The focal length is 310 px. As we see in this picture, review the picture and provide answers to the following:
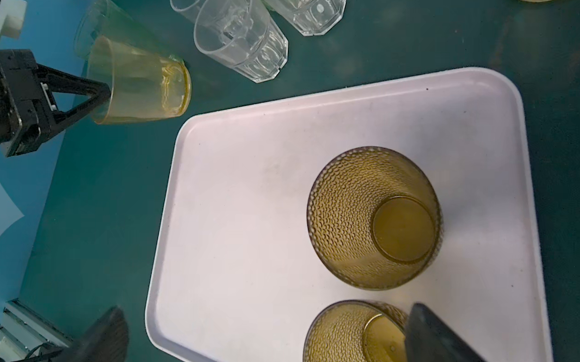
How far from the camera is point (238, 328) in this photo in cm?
33.0

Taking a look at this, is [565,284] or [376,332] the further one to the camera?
[376,332]

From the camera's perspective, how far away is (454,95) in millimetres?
274

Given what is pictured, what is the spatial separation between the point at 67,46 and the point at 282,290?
73.2cm

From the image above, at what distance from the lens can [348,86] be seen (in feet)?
1.078

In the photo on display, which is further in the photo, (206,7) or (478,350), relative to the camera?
(206,7)

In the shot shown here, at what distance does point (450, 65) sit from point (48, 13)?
0.802 metres

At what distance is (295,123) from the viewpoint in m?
0.349

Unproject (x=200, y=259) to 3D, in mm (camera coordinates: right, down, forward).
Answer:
(-110, 87, 374)

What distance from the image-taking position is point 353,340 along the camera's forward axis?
0.257m

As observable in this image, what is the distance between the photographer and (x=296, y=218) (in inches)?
12.78

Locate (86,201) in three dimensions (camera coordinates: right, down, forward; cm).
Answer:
(-38.0, 3.5, 54.2)

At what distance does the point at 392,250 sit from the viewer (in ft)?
0.888

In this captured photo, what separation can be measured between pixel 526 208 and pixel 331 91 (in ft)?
0.592

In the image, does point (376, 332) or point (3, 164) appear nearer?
point (376, 332)

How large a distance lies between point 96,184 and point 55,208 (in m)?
0.151

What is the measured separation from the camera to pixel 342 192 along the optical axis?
219 millimetres
